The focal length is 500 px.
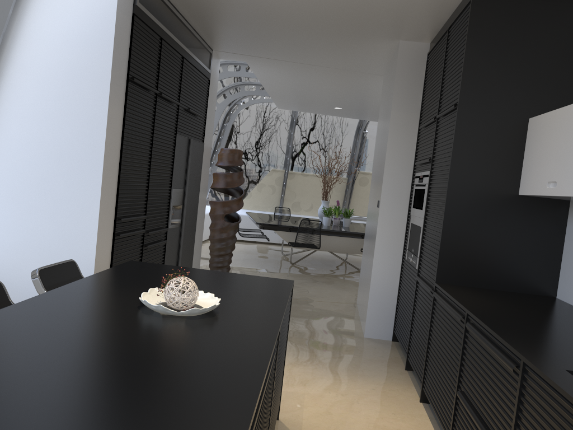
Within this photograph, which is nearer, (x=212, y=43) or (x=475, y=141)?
(x=475, y=141)

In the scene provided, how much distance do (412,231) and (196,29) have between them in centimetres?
298

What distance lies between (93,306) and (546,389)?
1713 mm

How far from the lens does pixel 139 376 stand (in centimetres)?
135

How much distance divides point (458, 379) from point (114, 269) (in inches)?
77.3

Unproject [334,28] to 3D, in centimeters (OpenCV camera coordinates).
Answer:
(44, -173, 460)

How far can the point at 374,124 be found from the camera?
37.2 ft

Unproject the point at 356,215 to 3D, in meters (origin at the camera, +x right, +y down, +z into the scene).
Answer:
(1.70, 0.02, 12.09)

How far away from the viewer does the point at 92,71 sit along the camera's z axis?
3.45 metres

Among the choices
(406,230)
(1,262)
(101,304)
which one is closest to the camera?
(101,304)

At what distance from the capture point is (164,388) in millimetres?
1294

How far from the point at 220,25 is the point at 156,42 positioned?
0.95 meters

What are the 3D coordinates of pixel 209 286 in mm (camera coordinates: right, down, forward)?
(-396, 367, 2553)

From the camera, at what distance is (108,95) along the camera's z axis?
11.3ft

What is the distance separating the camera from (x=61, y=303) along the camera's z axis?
6.42ft

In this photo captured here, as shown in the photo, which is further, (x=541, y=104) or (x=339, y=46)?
(x=339, y=46)

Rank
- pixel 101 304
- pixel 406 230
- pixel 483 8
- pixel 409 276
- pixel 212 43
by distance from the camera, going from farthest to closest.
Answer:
pixel 212 43 → pixel 406 230 → pixel 409 276 → pixel 483 8 → pixel 101 304

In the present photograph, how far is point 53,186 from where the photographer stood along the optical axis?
352cm

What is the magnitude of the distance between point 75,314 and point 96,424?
0.84m

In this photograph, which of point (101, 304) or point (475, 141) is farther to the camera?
point (475, 141)

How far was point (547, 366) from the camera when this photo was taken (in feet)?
6.02

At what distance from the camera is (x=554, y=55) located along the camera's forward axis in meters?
3.30

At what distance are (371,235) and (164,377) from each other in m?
4.16
